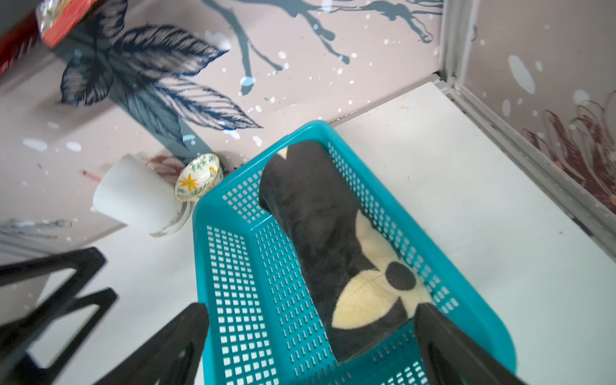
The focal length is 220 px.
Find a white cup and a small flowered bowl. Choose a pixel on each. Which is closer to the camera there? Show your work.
White cup: pixel (136, 197), depth ≈ 40.2 cm
Small flowered bowl: pixel (198, 178), depth ≈ 49.3 cm
Comparison: 40.2 < 49.3
Answer: white cup
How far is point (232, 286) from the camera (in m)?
0.31
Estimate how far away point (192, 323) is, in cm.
8.7
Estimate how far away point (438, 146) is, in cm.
37.8
